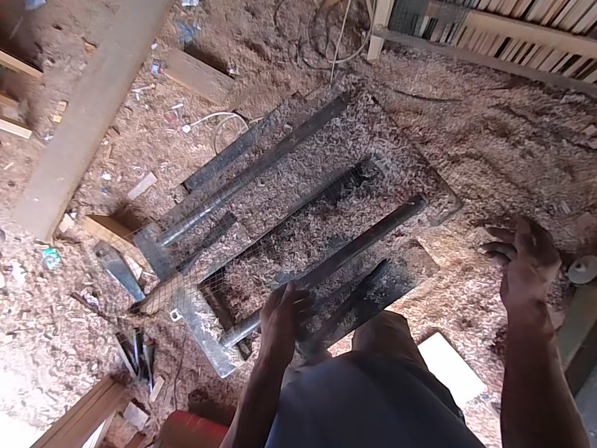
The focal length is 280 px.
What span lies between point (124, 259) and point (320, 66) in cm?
146.8

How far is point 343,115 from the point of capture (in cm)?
61.1

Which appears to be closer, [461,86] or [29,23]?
[461,86]

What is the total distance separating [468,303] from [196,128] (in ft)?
5.219

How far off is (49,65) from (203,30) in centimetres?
99.5

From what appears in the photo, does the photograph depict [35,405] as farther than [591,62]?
Yes

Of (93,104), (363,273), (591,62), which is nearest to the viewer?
(363,273)

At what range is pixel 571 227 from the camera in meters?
1.205

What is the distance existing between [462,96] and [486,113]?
0.409 ft

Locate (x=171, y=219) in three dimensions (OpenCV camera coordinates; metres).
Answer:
(-0.310, -0.011, 0.680)

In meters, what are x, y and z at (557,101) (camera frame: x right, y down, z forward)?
(1.123, -0.531, 1.207)

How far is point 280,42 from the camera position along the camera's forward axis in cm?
146.2

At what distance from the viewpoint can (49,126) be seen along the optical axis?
1.664 m

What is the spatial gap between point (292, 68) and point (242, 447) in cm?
151.9

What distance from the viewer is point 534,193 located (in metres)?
1.196

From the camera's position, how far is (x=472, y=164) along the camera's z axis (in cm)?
119.8

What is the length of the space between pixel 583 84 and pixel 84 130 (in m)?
2.463

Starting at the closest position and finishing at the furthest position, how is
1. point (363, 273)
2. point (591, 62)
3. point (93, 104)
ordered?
point (363, 273) → point (591, 62) → point (93, 104)

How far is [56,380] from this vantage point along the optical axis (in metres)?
1.651

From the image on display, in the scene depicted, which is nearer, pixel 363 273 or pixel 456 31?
pixel 363 273

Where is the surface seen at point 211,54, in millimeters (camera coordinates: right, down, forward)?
(-475, -925, 1521)

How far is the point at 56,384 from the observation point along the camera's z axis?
5.418 ft

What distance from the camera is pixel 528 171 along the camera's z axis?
1.201 m
